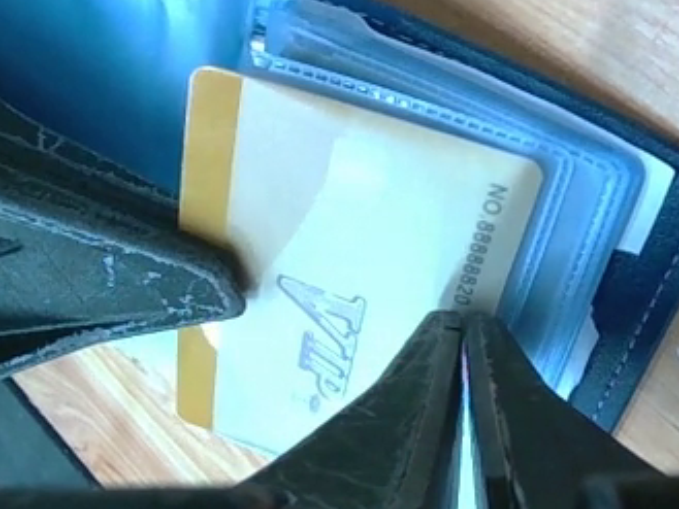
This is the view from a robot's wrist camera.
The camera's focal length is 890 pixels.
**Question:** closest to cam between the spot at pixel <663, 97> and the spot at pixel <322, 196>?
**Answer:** the spot at pixel <663, 97>

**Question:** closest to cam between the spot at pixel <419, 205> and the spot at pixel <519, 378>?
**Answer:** the spot at pixel <519, 378>

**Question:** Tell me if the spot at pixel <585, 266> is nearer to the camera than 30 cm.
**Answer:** yes

